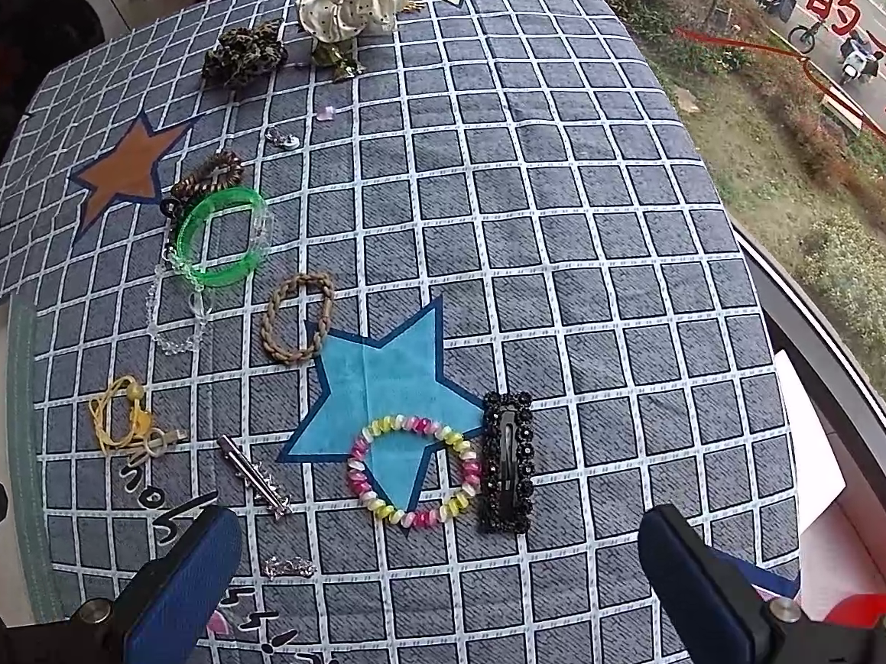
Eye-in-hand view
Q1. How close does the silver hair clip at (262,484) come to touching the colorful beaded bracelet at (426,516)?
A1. 1.5 inches

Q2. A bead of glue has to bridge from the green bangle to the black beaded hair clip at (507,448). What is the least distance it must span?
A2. 6.9 inches

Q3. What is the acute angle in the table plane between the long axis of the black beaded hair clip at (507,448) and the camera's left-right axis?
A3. 88°

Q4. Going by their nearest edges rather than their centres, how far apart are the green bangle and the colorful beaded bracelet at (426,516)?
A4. 5.4 inches

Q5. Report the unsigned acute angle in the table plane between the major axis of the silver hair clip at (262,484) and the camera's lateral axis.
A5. 45°

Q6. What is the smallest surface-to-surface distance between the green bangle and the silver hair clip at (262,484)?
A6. 4.1 inches

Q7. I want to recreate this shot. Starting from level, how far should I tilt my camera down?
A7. 70°

